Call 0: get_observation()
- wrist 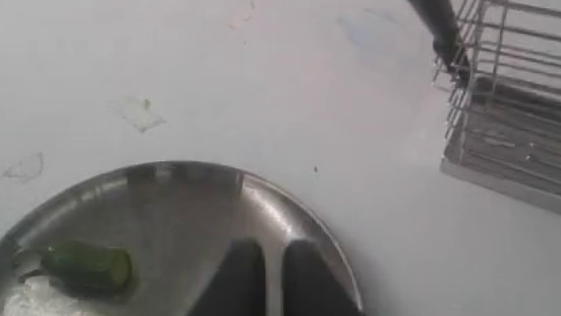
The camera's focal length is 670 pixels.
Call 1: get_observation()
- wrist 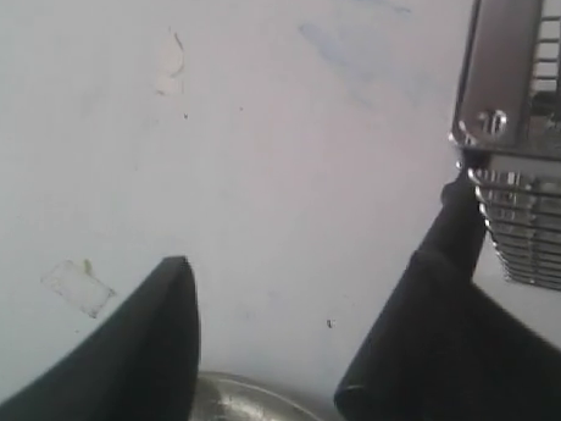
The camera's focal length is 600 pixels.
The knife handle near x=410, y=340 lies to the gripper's right.
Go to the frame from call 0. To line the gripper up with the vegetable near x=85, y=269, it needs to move 11.8 centimeters left.
